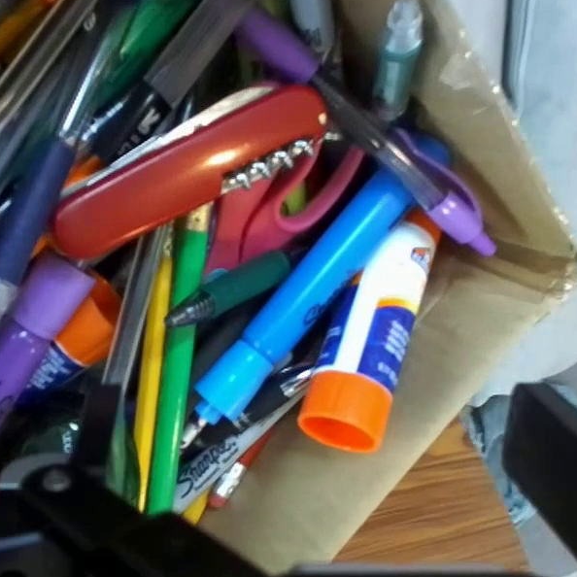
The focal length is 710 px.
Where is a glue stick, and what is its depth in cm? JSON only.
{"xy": [372, 327], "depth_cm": 22.8}
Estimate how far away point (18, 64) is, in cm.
17.8
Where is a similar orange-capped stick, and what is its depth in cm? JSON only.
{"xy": [85, 327], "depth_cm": 21.1}
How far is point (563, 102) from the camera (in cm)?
75.4
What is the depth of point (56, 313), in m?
0.20
